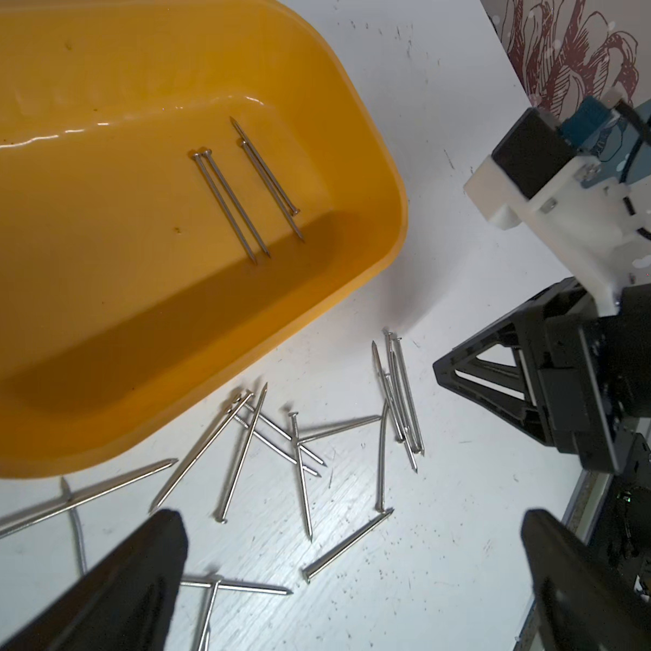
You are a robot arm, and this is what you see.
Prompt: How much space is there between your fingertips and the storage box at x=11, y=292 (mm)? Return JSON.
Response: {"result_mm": 192}

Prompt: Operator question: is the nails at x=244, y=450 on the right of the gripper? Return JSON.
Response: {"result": false}

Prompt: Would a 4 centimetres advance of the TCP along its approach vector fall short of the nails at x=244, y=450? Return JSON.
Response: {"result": true}

